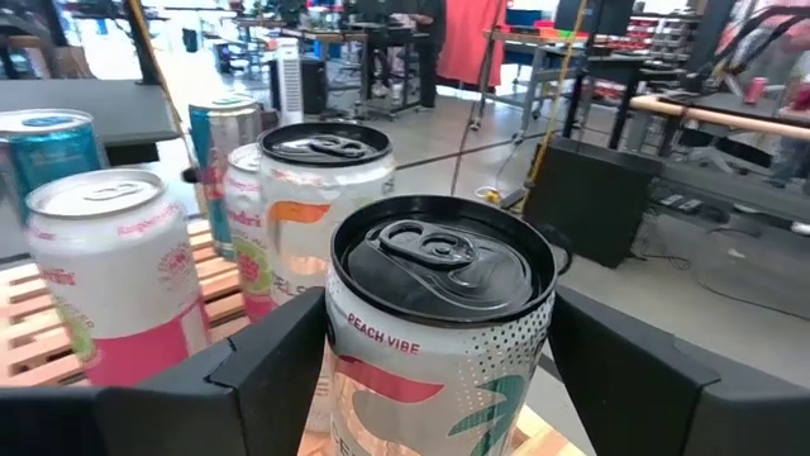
[INFO] the black-topped can near (436, 316) offset from gripper (L/R): 0.4cm to the left.
